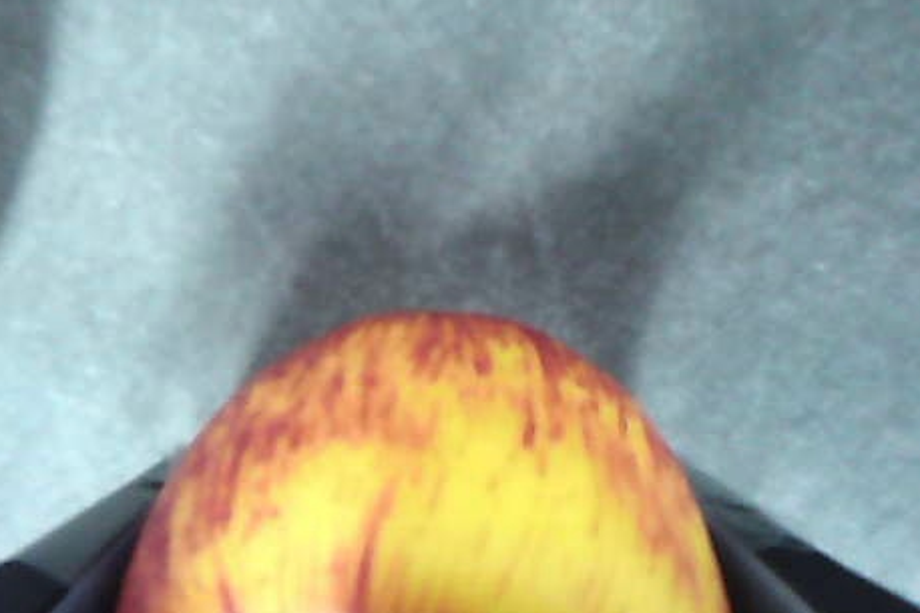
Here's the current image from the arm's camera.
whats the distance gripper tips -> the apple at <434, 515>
The apple at <434, 515> is 6 centimeters away.
